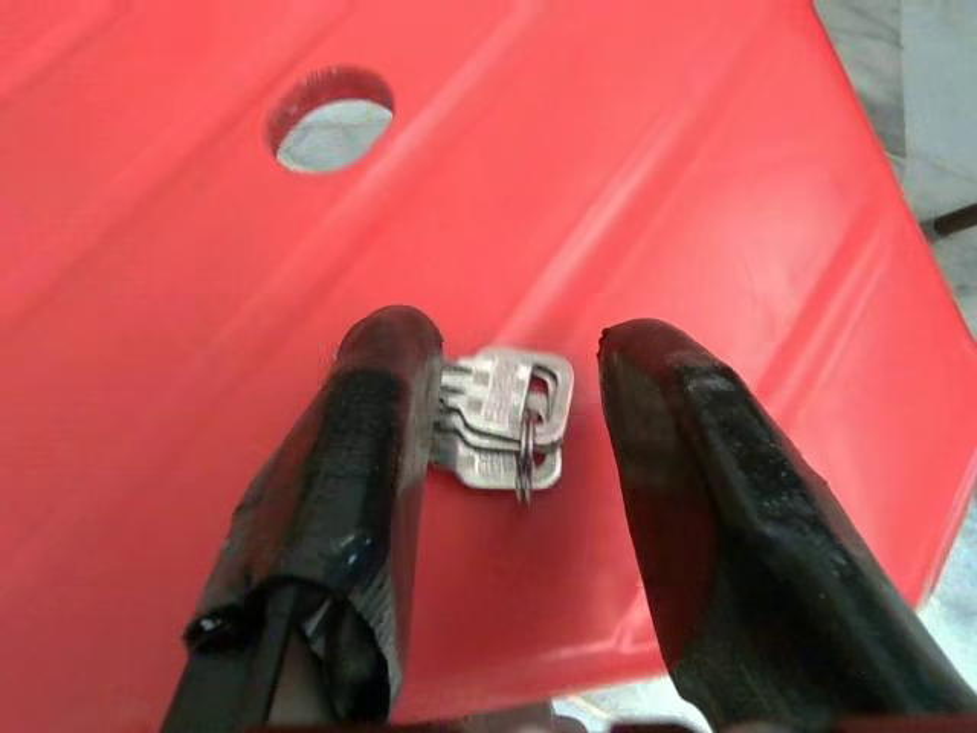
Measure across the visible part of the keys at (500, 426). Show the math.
Actual size: about 2.4 cm
Edges: (492, 488), (512, 348)
Size in the image = sqrt((512 - 492)^2 + (488 - 348)^2) = 141 px
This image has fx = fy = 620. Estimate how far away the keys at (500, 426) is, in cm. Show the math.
Depth = focal length * actual size / size in the image = 620 * 2.4 / 141 = 10.6 cm
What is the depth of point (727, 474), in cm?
6.0
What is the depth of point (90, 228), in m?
0.127
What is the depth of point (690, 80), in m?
0.138
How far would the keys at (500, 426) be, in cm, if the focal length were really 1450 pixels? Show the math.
Depth = focal length * actual size / size in the image = 1450 * 2.4 / 141 = 24.7 cm
